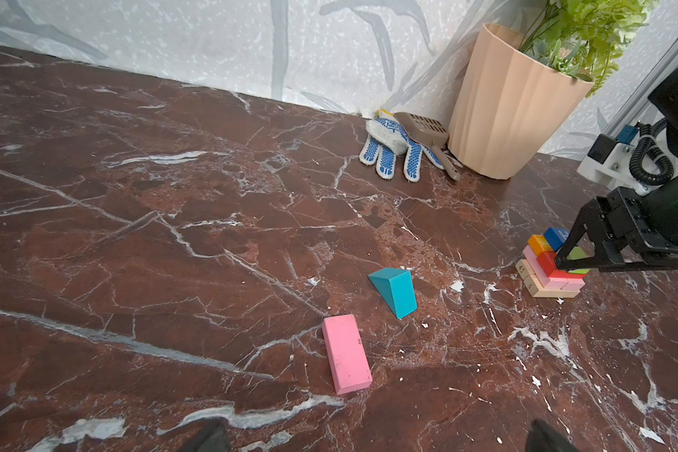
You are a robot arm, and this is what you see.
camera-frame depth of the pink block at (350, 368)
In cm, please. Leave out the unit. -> 25.6
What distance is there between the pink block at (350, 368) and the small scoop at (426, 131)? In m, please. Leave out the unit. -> 0.444
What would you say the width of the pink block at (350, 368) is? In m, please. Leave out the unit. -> 0.030
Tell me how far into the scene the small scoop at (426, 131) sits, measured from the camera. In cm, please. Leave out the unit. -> 55.9
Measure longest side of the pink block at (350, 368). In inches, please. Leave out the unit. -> 2.4
